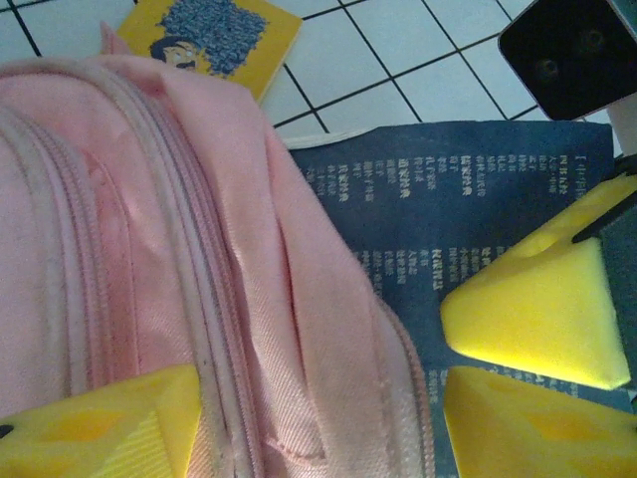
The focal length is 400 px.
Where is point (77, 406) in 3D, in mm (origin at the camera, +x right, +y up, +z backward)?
(-44, -30, -71)

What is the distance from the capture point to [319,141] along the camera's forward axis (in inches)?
4.12

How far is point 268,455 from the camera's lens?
0.094 m

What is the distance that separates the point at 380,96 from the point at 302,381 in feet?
1.229

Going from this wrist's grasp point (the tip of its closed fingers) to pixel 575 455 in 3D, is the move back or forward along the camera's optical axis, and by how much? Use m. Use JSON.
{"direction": "back", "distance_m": 0.036}

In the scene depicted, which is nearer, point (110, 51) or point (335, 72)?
point (110, 51)

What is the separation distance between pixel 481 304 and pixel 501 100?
0.424 m

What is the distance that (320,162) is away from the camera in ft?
0.337

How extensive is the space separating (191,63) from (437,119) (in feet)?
0.829

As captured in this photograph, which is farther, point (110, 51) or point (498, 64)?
point (498, 64)

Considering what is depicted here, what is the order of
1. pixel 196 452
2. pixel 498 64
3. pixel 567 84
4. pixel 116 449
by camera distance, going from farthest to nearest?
pixel 498 64 → pixel 567 84 → pixel 196 452 → pixel 116 449

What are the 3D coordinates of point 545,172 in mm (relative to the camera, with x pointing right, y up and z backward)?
(62, 19, -106)

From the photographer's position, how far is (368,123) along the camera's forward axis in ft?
1.305

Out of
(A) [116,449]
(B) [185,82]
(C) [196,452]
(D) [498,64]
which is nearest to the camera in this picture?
(A) [116,449]

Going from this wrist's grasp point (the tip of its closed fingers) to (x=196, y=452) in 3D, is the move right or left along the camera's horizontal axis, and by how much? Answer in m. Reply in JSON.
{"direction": "left", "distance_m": 0.029}

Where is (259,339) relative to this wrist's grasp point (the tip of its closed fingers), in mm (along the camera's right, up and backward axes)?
(-15, 11, 0)

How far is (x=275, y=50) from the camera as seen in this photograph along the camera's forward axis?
1.241 feet

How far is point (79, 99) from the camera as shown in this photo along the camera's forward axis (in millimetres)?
112

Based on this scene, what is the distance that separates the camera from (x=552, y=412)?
7.2 centimetres

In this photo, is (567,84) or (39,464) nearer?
(39,464)

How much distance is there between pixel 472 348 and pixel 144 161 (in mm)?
98

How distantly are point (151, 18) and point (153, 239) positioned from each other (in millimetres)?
350

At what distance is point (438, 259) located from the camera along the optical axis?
0.336 ft

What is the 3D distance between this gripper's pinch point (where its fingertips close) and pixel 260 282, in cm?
2.9

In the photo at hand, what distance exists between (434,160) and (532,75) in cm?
7.4

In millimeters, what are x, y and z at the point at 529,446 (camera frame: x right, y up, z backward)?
(33, -32, -60)

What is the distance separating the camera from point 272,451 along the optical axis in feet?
0.307
